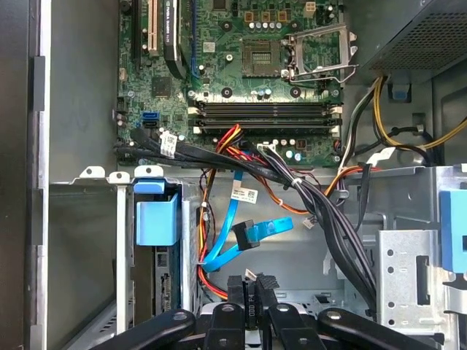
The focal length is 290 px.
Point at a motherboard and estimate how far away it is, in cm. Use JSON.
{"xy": [205, 65], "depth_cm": 31.7}
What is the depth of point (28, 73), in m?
0.159
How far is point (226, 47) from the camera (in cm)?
31.8
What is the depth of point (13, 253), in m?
0.155
